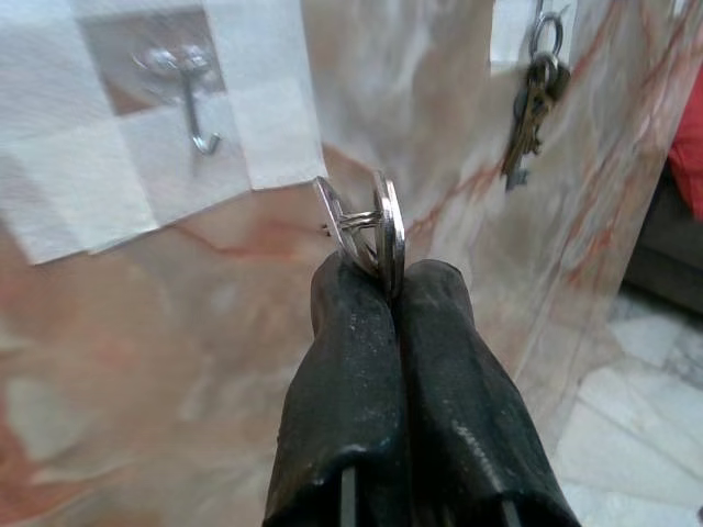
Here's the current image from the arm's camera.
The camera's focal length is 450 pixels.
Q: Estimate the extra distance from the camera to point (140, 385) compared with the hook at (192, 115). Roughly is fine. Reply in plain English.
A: It's 2 centimeters deeper.
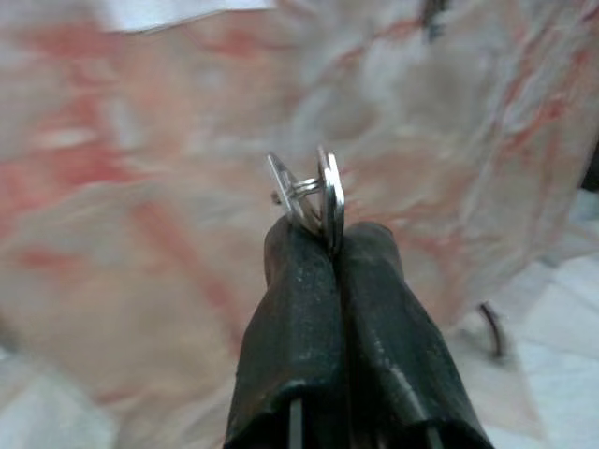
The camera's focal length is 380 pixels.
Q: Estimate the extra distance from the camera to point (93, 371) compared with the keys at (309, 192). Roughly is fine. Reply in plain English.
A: It's 23 centimeters deeper.
